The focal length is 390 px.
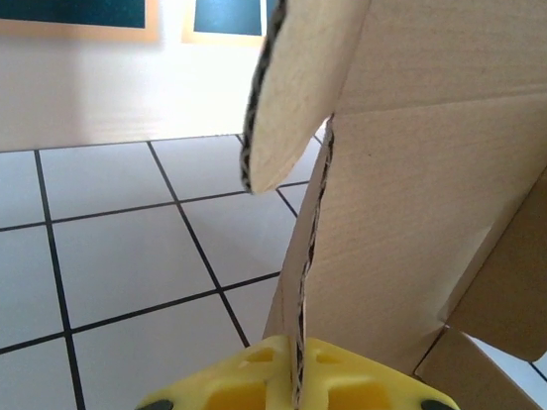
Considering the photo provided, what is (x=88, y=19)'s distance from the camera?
1.035 ft

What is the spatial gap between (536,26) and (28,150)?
15.24 inches

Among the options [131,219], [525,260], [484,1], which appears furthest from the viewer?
[131,219]

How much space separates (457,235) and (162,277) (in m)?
0.204

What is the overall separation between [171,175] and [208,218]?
6.5 cm

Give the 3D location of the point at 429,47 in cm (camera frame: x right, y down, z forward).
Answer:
(3.6, -3.6, 9.0)

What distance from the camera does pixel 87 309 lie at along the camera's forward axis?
253 mm

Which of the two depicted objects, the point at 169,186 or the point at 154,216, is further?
the point at 169,186

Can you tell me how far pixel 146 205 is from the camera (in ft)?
1.106

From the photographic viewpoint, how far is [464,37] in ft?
0.308

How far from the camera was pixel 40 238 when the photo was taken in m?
0.288

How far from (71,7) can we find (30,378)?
0.864ft

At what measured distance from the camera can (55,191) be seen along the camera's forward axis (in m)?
0.327

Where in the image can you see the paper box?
(415, 205)

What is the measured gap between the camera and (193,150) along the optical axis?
41.4cm

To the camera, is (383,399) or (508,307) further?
(508,307)

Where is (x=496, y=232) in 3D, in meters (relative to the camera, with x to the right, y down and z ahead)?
(0.108, 0.013, 0.185)

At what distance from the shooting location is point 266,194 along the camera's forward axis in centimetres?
38.3
